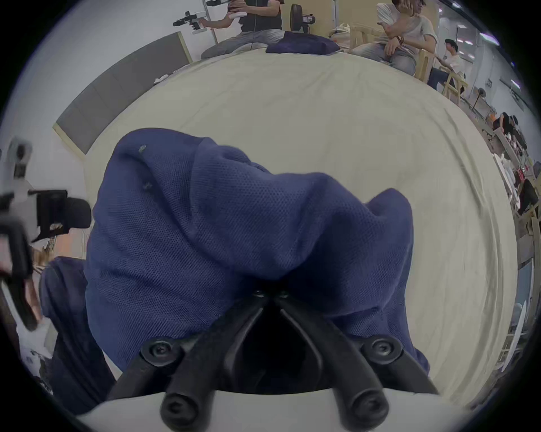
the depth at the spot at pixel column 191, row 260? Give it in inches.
3.3 inches.
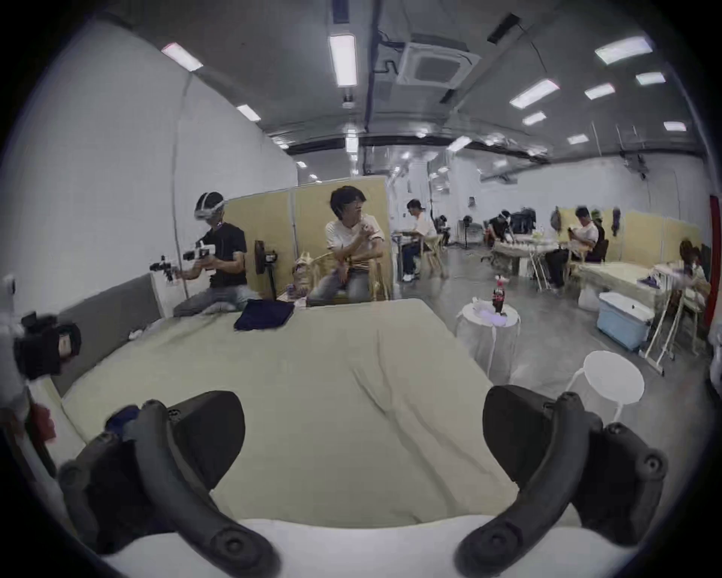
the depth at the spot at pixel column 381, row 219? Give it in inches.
78.7 inches.
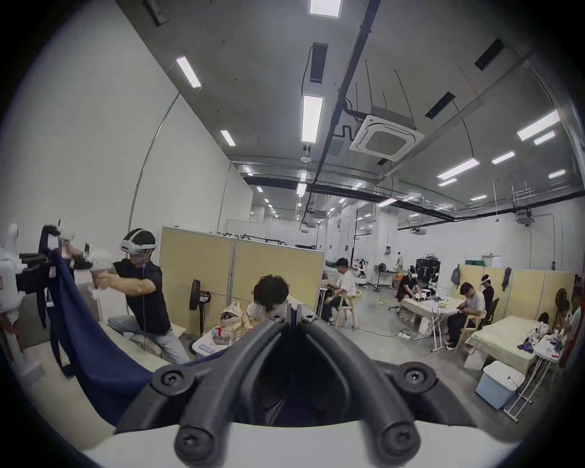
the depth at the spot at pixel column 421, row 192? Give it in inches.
270.7 inches.
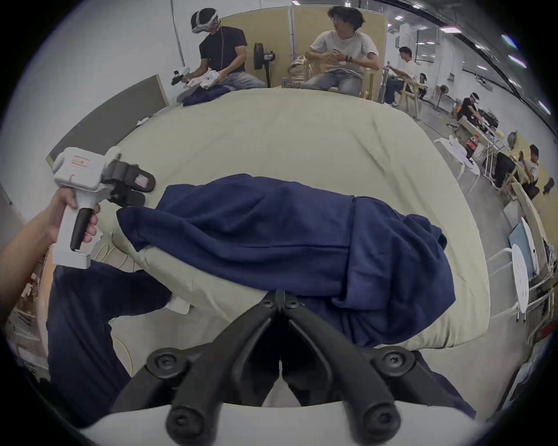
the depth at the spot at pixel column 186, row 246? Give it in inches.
9.2 inches.
